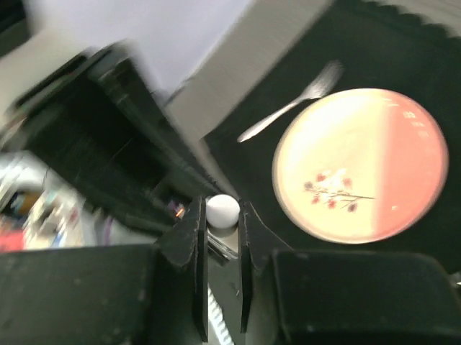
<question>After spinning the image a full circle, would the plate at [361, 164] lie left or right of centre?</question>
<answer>Right</answer>
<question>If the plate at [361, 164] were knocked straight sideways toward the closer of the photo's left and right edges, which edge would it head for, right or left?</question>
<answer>Right</answer>
